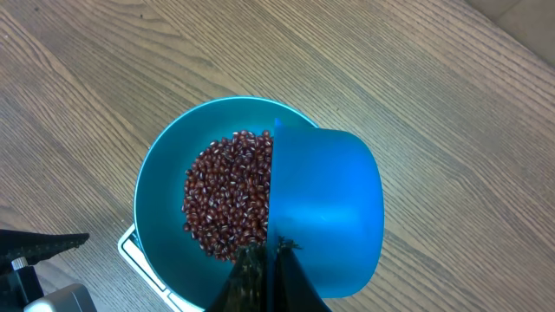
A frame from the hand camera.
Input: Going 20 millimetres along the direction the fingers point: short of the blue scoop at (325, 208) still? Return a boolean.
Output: False
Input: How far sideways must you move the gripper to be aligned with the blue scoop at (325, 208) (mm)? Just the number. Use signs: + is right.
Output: +17
